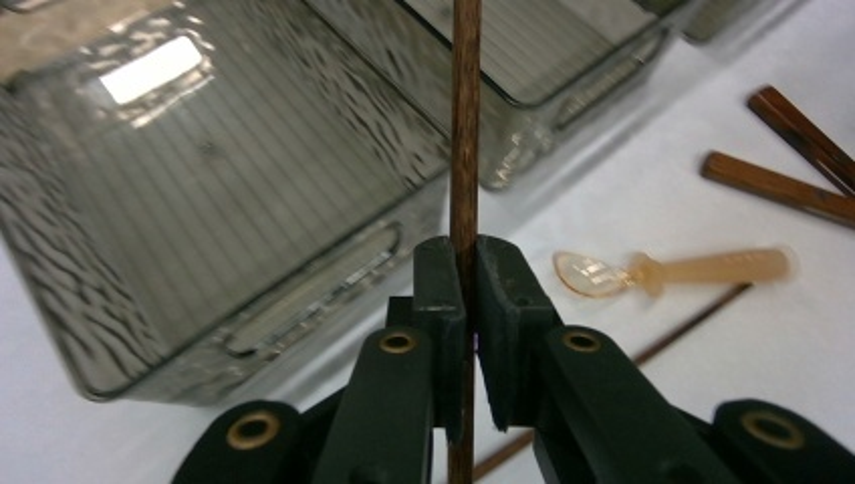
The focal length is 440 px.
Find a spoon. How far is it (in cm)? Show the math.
Location: (595, 279)
Opposite edges: (559, 275), (787, 271)
Apparent size = √((787 − 559)² + (275 − 271)²) = 228 px
Physical size ≈ 12.4 cm
Depth = focal length × physical size ÷ apparent size = 440 × 12.4 ÷ 228 = 23.9 cm
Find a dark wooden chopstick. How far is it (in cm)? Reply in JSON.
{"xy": [773, 107], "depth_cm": 27.3}
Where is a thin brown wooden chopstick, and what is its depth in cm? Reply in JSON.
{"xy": [521, 442], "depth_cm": 20.3}
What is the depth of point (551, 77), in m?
0.29
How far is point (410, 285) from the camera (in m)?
0.23
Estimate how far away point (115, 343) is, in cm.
16.9
